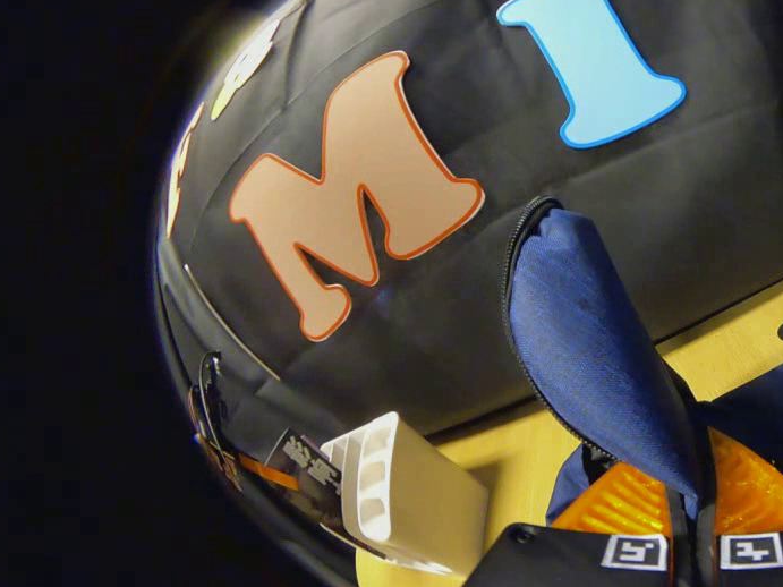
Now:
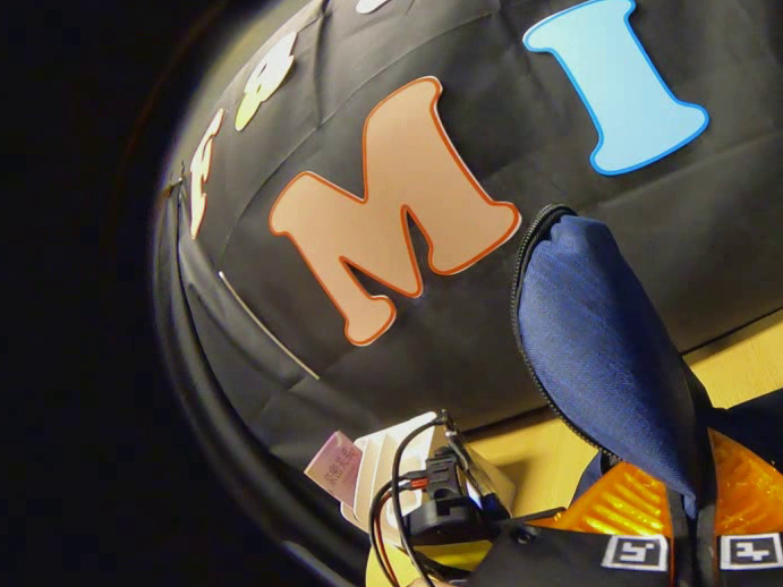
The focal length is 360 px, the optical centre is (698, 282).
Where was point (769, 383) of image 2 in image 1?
[752, 369]
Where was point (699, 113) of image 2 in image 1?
[676, 86]
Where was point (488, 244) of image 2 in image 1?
[449, 224]
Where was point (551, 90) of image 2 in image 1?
[522, 63]
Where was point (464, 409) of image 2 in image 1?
[427, 409]
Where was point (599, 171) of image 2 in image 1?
[570, 144]
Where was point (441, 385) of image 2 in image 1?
[402, 383]
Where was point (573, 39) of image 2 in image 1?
[549, 13]
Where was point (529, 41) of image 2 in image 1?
[503, 15]
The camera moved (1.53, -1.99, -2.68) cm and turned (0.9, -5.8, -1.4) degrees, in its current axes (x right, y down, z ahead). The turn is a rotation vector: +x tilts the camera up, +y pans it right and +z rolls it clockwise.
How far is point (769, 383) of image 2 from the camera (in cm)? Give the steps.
Match in image 1: (752, 369)
Lens distortion: too large to triangulate
Estimated depth ≈ 46.3 cm
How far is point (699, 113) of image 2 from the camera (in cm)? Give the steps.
Match in image 1: (676, 86)
Lens distortion: too large to triangulate
Estimated depth ≈ 38.6 cm
